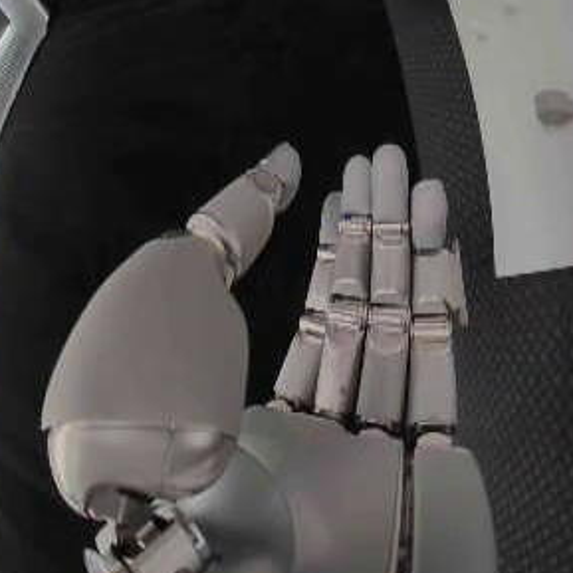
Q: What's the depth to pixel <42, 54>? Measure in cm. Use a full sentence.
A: The camera sees pixel <42, 54> at a depth of 83.3 cm.
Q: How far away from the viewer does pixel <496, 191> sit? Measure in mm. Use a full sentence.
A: The distance between the lens and pixel <496, 191> is 171 mm.
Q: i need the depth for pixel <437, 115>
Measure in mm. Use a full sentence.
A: The distance between the lens and pixel <437, 115> is 257 mm.
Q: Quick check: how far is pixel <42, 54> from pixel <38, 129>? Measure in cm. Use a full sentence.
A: The distance from pixel <42, 54> to pixel <38, 129> is 55.8 cm.
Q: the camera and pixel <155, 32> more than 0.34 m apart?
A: Yes.
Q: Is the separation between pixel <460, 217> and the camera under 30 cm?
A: Yes.
